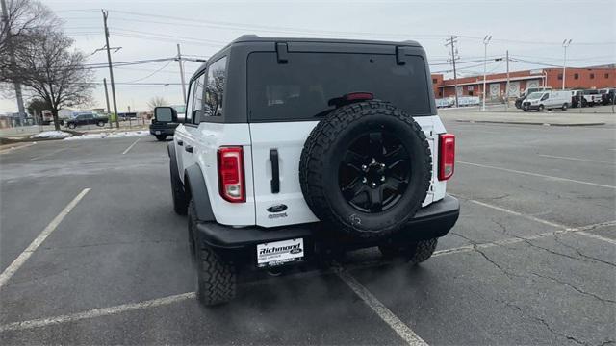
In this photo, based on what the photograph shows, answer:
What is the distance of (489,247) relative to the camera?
4.42m

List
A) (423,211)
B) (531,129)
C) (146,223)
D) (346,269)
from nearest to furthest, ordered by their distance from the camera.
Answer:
1. (423,211)
2. (346,269)
3. (146,223)
4. (531,129)

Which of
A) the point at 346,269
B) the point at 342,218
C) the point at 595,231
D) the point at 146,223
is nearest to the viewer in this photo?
the point at 342,218

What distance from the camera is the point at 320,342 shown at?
2.73 metres

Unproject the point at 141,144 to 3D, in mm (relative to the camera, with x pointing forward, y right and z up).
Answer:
(20469, -8274, 1407)

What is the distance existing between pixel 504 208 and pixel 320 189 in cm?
442

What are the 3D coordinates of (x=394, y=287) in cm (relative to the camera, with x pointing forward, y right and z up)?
(349, 73, -97)

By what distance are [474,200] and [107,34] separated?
43.5 m

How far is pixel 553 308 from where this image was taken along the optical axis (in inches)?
122

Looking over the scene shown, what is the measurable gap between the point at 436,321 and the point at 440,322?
0.09 feet

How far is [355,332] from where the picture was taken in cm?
284

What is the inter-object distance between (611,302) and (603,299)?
58mm

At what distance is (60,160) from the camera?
14242 millimetres

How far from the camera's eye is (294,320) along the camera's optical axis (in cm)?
301

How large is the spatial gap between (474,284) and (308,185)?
1892 millimetres

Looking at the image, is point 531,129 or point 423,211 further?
point 531,129

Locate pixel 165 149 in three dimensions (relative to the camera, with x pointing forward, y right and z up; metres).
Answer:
(17.09, -5.91, 0.98)

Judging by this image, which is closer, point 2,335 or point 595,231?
point 2,335

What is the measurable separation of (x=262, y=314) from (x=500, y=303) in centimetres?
184

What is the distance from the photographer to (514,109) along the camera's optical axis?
46.9 meters

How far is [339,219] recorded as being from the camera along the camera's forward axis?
2.62 meters

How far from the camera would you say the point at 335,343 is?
2715mm

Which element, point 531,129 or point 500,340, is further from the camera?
point 531,129
